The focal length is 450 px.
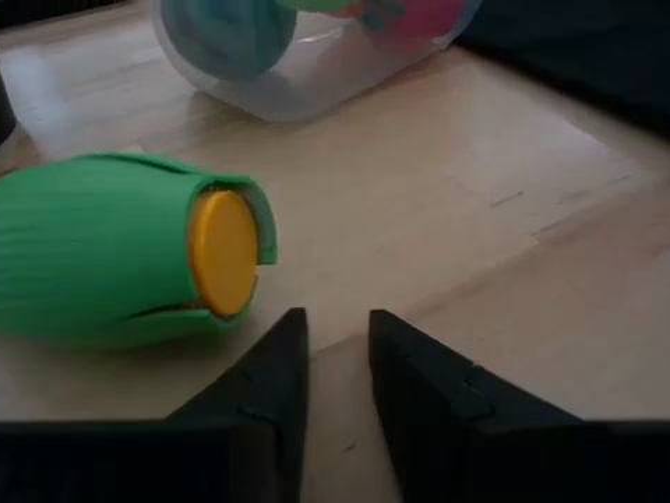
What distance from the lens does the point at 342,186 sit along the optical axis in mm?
157

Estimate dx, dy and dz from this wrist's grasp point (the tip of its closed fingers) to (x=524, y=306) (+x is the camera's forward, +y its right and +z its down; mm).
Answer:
(8, 47, -6)

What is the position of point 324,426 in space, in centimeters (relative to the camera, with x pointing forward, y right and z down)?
(9.6, -0.2, 3.7)

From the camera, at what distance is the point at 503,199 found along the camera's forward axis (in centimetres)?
14.9

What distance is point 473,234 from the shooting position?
138mm

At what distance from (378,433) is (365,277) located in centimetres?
4.4

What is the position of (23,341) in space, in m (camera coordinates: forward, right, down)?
(0.114, -0.084, 0.024)

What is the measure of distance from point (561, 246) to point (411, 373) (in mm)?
79

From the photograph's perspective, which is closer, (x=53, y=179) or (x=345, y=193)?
(x=53, y=179)

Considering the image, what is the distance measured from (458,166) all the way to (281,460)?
5.00 inches

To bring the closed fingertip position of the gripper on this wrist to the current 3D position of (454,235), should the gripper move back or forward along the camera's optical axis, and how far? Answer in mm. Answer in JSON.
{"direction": "forward", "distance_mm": 28}

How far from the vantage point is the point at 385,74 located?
0.720 feet

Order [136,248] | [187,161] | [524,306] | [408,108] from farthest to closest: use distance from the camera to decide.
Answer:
[408,108], [187,161], [524,306], [136,248]

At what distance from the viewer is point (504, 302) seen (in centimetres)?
11.9

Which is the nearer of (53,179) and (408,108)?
(53,179)

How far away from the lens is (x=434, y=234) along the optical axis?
138mm

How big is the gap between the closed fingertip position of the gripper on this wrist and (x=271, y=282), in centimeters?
2.7

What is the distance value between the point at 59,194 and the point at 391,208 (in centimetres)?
9.5

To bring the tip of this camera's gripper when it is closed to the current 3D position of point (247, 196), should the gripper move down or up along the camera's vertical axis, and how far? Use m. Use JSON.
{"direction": "up", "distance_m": 0.034}

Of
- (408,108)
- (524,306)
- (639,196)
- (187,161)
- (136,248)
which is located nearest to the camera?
(136,248)

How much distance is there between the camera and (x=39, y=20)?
13.20 inches

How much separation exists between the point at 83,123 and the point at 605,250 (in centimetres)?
21.1

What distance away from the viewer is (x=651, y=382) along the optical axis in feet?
0.336

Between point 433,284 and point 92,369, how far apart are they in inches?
3.57

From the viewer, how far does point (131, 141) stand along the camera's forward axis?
0.606 ft

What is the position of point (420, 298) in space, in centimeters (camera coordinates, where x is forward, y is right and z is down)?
(12.0, 2.2, 1.2)

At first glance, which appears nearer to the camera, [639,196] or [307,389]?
[307,389]
